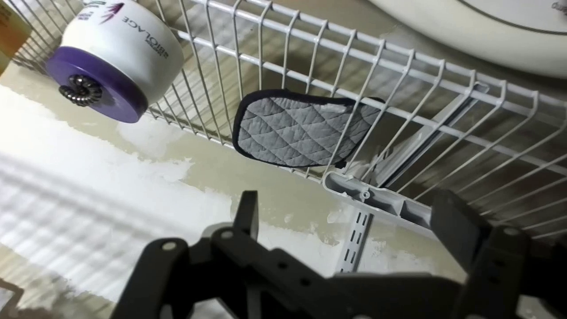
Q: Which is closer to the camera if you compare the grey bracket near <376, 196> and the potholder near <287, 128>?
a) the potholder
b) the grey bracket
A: a
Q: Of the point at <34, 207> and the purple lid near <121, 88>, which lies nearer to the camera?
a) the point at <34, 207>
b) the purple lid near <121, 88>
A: b
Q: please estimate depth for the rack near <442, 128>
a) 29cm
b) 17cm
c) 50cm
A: a
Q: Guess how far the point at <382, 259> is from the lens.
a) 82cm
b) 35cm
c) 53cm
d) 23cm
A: c
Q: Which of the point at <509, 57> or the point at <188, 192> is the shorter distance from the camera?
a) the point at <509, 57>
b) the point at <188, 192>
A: a
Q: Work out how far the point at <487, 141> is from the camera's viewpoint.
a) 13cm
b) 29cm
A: b
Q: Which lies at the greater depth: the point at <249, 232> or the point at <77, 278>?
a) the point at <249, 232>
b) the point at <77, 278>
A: b
